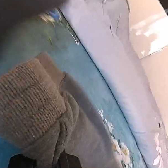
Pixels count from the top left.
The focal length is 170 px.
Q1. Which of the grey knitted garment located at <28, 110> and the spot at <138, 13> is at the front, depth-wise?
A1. The grey knitted garment located at <28, 110>.

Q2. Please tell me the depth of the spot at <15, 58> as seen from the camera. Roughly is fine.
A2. 25 cm.

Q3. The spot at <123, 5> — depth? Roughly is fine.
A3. 116 cm.

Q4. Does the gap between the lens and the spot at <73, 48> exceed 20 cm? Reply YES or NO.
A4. YES.

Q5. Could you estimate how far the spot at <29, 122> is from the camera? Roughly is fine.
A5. 8 cm.

